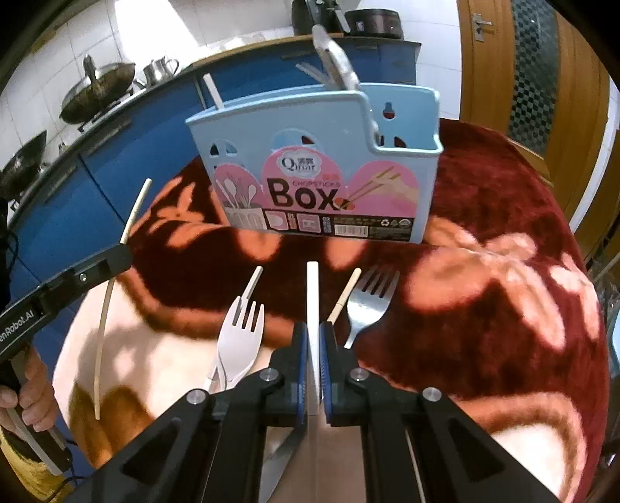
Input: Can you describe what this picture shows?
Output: A black gripper reaches over a floral blanket with forks and sticks in front of a light-blue utensil box, with a kitchen counter and a wooden door behind.
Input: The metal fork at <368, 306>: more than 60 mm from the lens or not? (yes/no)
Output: Yes
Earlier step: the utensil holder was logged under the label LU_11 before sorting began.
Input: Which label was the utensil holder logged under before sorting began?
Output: The utensil holder was logged under the label LU_11.
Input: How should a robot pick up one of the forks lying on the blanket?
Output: Grip it gently by the handle, keeping the jaws clear of the tines.
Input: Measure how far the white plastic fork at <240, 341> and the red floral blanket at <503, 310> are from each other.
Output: 175 mm
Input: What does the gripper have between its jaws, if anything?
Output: A white flat stick
